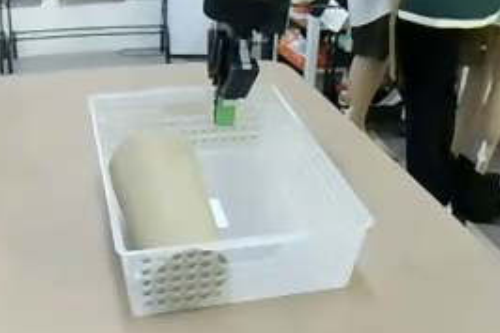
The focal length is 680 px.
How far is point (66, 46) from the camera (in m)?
3.90
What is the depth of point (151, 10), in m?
3.97
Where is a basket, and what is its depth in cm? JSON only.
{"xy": [312, 243], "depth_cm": 54.8}
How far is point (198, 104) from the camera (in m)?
0.78
